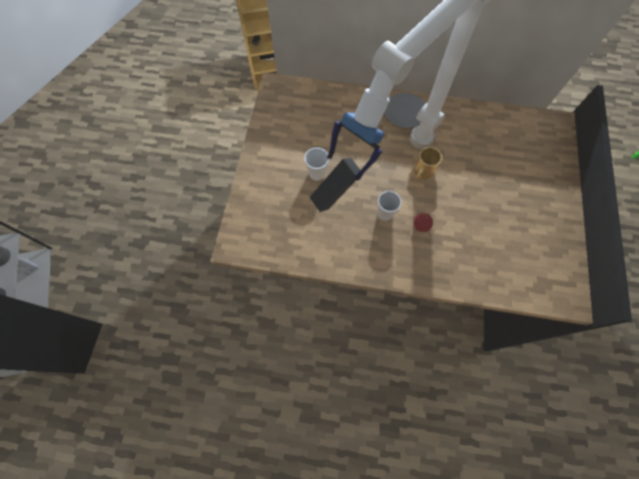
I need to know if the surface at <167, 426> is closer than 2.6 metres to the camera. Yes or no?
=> Yes.
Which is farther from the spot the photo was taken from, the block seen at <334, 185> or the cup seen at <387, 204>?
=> The cup.
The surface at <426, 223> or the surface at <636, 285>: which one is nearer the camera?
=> The surface at <426, 223>.
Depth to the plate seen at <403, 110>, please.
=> 1.43 metres.
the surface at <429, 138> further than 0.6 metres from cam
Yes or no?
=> Yes.
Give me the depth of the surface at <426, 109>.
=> 1.22 metres.
